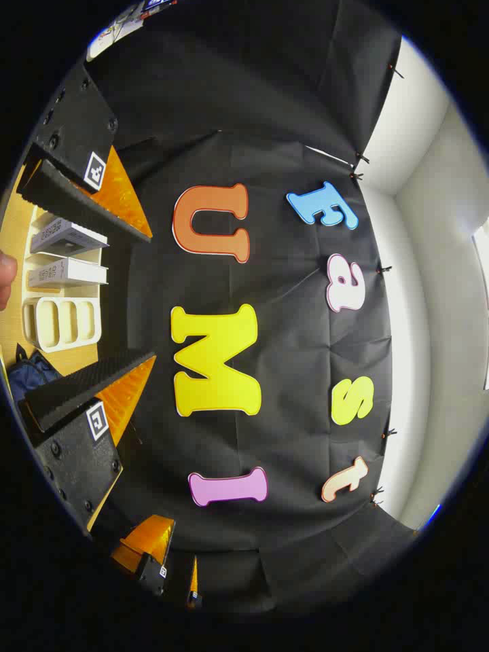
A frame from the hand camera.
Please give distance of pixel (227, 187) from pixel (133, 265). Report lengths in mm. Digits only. 446
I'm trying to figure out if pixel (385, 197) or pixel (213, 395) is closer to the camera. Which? pixel (213, 395)
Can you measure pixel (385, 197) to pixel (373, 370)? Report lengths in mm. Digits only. 1540
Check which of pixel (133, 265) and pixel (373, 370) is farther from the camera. pixel (373, 370)
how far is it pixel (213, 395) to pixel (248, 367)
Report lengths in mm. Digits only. 145
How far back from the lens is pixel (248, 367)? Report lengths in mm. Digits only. 628
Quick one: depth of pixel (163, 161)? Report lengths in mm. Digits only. 569
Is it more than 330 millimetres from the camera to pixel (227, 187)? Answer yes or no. yes
